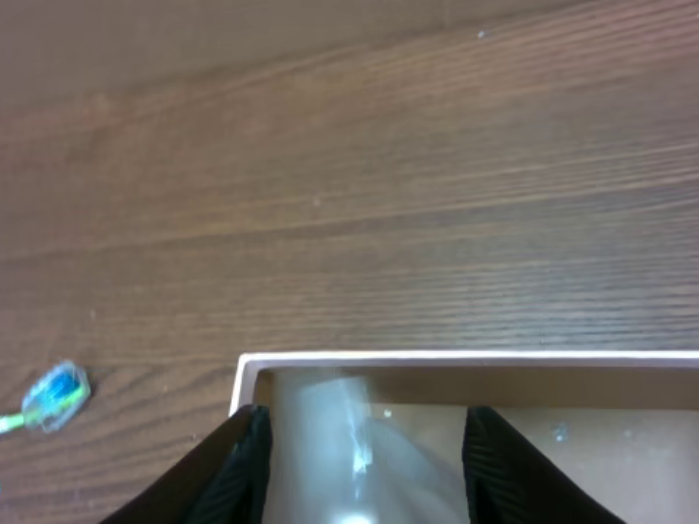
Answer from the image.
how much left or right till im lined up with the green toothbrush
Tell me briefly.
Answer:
19.1 centimetres left, approximately.
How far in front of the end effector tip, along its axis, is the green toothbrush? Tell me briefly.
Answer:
15.6 centimetres forward.
